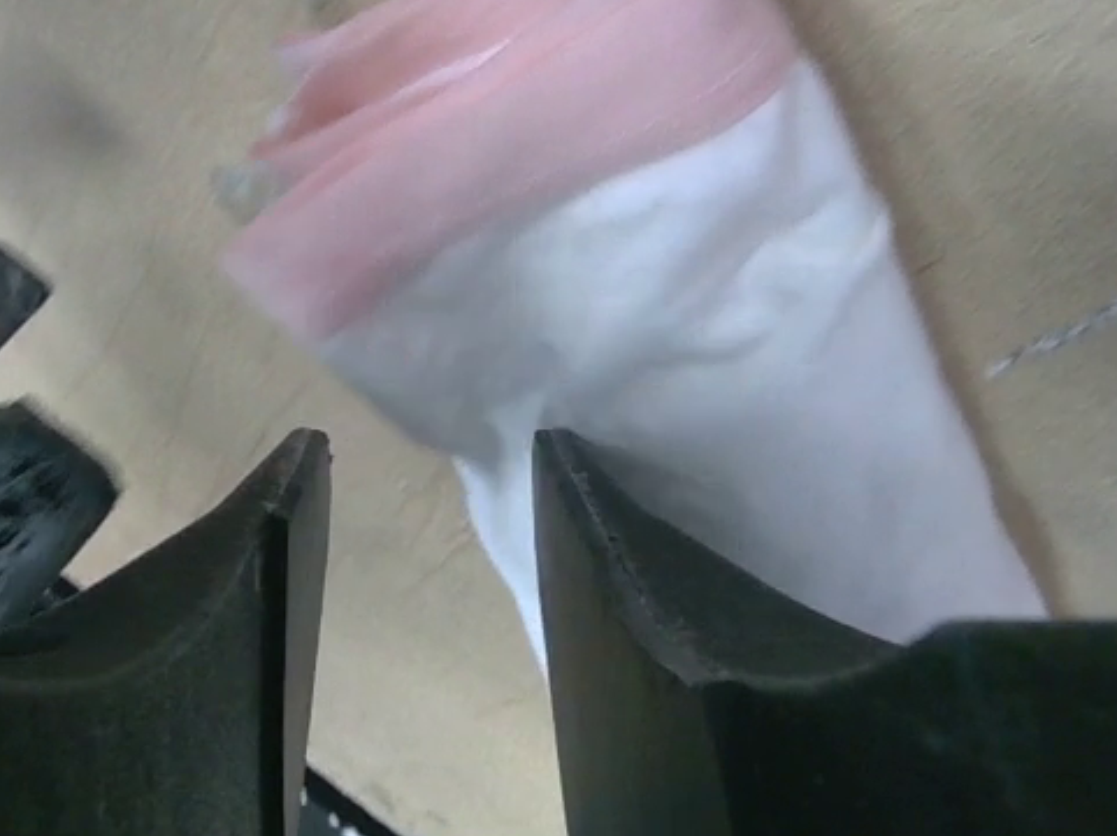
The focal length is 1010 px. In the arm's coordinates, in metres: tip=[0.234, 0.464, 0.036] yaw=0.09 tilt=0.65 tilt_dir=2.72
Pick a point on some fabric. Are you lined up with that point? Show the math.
Fabric: at (570, 240)
Where the gripper would land if it went straight down: (503, 376)
Error right in the picture ≈ 0.022 m
Error up in the picture ≈ 0.043 m
Picture right, in the arm's axes = (cos(yaw), sin(yaw)) = (cos(0.09), sin(0.09)) = (0.996, 0.090)
Picture up, in the arm's axes = (-sin(yaw), cos(yaw)) = (-0.090, 0.996)
Move = error right × picture right + error up × picture up = 0.022 × (0.996, 0.090) + 0.043 × (-0.090, 0.996) = (0.018, 0.045) m
New position = tip + move = (0.234, 0.464) + (0.018, 0.045) = (0.252, 0.509) m
Distance to move = √(0.018² + 0.045²) = 0.048 m
Lined up (within 0.02 m)? 0.048 ≥ 0.02, so no
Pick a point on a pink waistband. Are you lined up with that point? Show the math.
Pink waistband: at (577, 54)
Where the gripper would land if it went straight down: (503, 376)
Error right in the picture ≈ 0.021 m
Error up in the picture ≈ 0.063 m
Picture right, in the arm's axes = (cos(yaw), sin(yaw)) = (cos(0.09), sin(0.09)) = (0.996, 0.090)
Picture up, in the arm's axes = (-sin(yaw), cos(yaw)) = (-0.090, 0.996)
Move = error right × picture right + error up × picture up = 0.021 × (0.996, 0.090) + 0.063 × (-0.090, 0.996) = (0.015, 0.065) m
New position = tip + move = (0.234, 0.464) + (0.015, 0.065) = (0.249, 0.529) m
Distance to move = √(0.015² + 0.065²) = 0.067 m
Lined up (within 0.02 m)? 0.067 ≥ 0.02, so no
